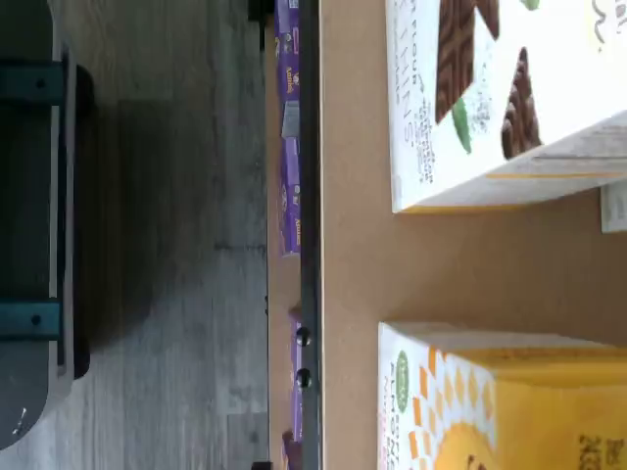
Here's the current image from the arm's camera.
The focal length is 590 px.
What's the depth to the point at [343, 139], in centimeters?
25.2
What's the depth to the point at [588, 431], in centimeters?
11.2
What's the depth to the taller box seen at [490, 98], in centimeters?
14.4
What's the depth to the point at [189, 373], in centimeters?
94.1
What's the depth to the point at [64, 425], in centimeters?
91.5
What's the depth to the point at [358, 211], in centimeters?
25.0
